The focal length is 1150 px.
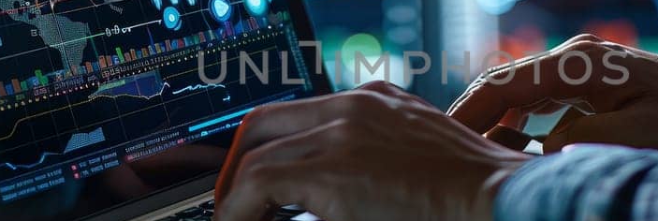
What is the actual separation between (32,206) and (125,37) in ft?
0.46

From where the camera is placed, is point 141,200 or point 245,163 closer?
point 245,163

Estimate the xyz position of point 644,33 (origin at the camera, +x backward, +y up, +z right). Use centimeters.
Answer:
(-327, 22, 91)

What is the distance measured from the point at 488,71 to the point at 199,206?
255mm

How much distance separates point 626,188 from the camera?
548 mm

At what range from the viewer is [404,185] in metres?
0.61

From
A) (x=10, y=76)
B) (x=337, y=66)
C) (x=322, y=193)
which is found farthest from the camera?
(x=337, y=66)

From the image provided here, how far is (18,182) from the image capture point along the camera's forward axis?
731mm

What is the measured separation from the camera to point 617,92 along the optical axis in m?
0.90

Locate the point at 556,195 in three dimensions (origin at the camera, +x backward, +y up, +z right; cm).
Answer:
(-56, -4, 11)

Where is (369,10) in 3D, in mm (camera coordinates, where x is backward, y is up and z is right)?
(-3191, 276, 112)

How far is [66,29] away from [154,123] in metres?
0.09

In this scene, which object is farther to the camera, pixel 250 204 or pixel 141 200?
pixel 141 200

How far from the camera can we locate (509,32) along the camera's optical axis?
10.5ft

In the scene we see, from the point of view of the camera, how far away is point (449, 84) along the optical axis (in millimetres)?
2981

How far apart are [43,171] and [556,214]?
13.8 inches

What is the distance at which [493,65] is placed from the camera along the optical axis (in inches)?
38.1

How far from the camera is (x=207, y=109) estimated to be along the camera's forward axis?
2.83 ft

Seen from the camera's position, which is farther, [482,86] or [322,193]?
[482,86]

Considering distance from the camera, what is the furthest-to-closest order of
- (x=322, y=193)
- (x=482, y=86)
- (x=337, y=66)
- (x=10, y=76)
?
1. (x=337, y=66)
2. (x=482, y=86)
3. (x=10, y=76)
4. (x=322, y=193)

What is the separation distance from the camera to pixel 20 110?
74cm

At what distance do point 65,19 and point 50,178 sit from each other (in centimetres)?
11

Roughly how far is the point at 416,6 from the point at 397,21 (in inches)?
4.3
